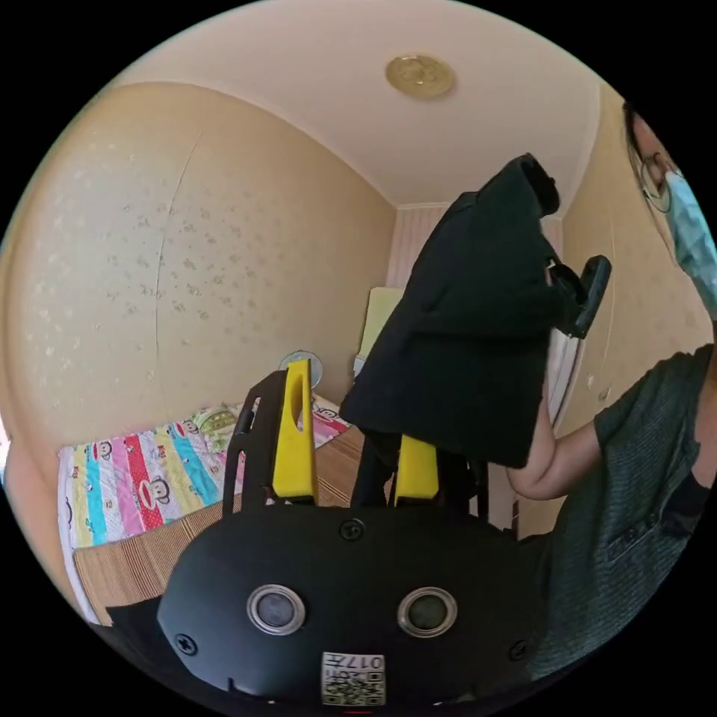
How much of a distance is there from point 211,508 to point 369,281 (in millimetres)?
2373

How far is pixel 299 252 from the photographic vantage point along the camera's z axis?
149.5 cm

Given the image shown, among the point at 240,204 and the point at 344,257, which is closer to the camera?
the point at 240,204

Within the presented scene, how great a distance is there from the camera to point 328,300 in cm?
189.2

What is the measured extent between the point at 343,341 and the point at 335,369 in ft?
1.004

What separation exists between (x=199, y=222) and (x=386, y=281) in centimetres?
211.8

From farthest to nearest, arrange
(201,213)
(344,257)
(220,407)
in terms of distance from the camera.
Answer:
1. (344,257)
2. (220,407)
3. (201,213)

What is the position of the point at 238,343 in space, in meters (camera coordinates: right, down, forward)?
(-0.873, -0.153, 1.319)

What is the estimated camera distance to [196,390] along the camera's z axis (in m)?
1.122

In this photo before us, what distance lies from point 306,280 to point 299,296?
0.486ft

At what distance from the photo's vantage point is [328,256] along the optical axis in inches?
68.48

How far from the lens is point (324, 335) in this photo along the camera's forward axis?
1.971 meters

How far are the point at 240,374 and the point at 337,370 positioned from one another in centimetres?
105.7

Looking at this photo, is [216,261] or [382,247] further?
[382,247]

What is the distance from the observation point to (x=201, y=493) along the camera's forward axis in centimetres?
67.0

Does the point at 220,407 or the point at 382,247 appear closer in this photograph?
the point at 220,407

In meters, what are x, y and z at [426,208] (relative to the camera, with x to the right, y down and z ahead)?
(0.777, -1.941, 2.108)

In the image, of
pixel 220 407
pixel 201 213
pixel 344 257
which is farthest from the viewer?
pixel 344 257

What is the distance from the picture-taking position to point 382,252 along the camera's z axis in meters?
2.310

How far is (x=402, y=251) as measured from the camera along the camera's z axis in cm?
237.0

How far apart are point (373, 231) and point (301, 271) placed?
1.088 m

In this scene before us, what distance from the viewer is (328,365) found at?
6.956 ft

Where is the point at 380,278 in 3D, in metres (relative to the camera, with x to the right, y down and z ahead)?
(0.209, -1.050, 2.417)
